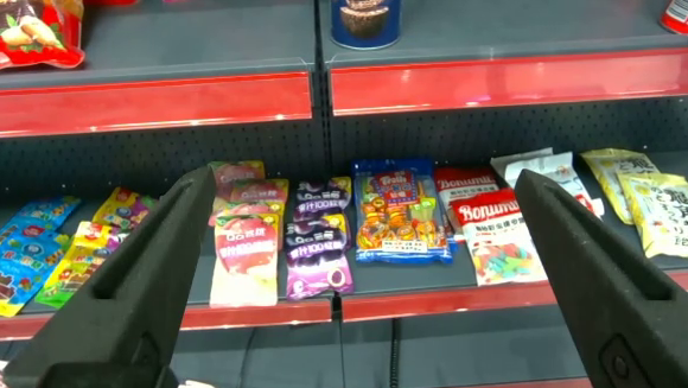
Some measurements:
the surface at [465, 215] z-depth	28.5 in
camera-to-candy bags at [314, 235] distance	28.7 in
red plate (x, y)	not in the image
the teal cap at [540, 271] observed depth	no teal cap visible
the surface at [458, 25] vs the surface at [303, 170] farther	the surface at [303, 170]
